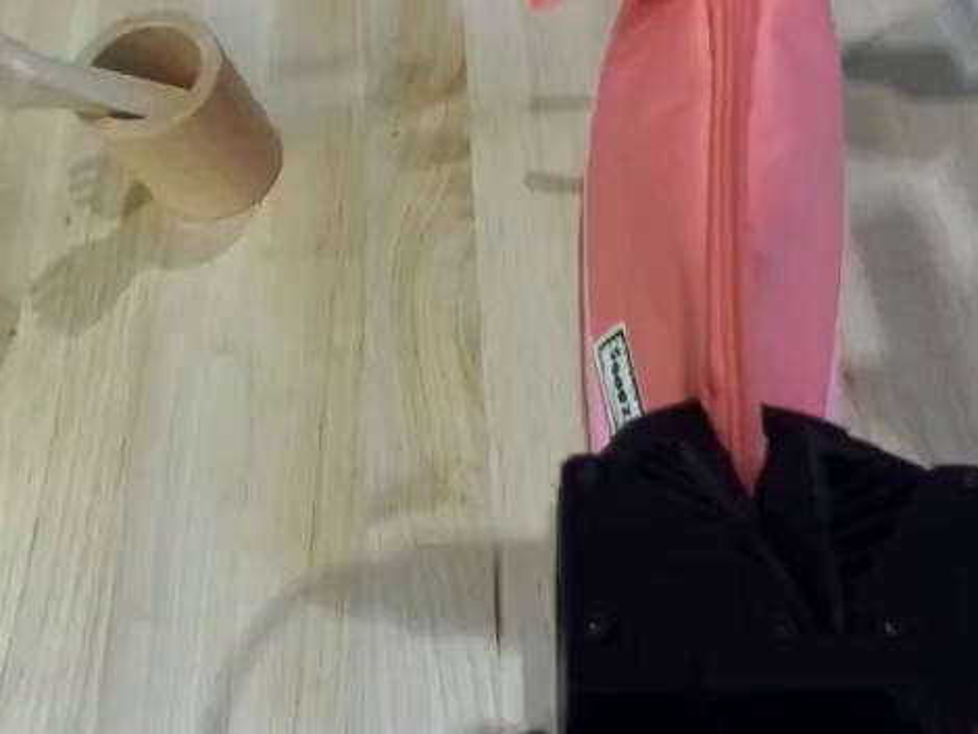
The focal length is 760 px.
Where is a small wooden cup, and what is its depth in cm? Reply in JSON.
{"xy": [201, 153], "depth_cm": 28.9}
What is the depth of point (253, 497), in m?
0.28
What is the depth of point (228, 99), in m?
0.29
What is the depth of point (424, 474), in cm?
27.7
